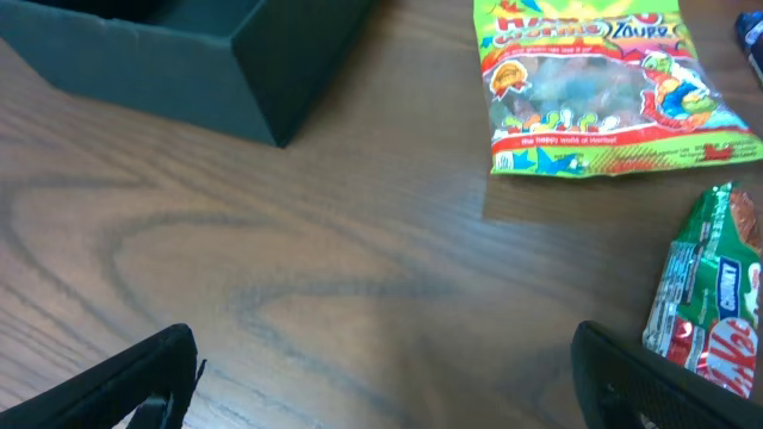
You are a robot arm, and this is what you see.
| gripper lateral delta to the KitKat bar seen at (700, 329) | 13.1 cm right |
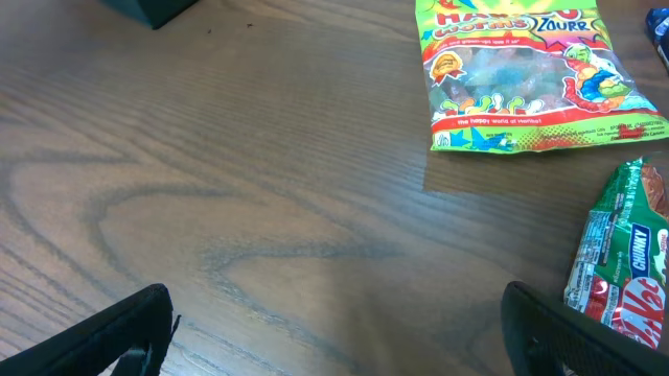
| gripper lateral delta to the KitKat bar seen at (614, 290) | 13.0 cm right |
